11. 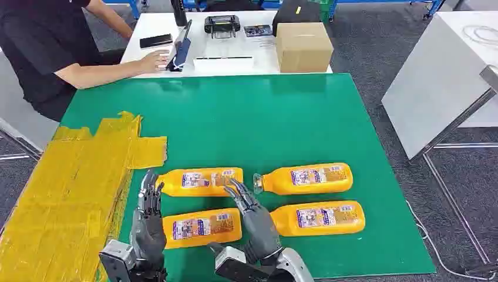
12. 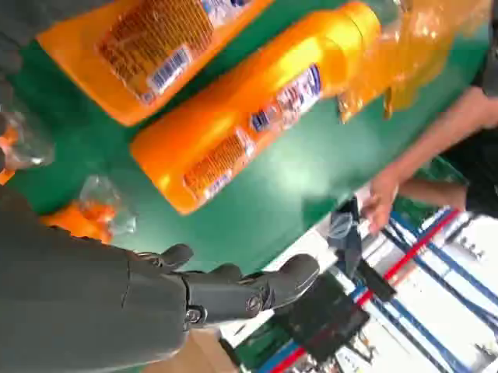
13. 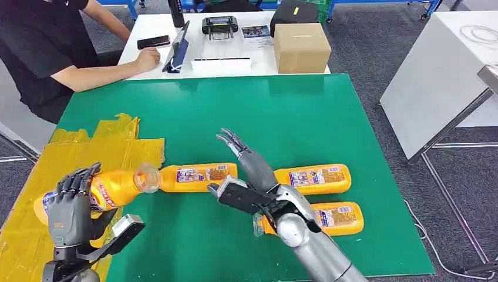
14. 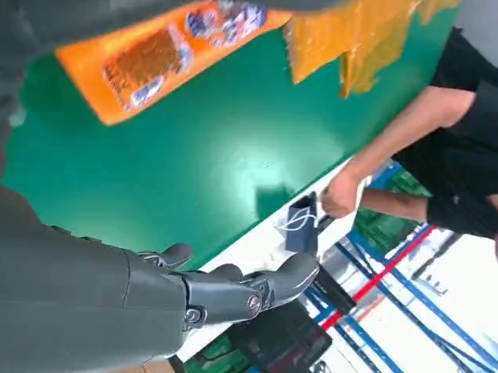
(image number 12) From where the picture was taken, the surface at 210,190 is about 31.3 cm away.
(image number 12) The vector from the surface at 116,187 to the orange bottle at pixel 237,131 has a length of 13.2 cm.
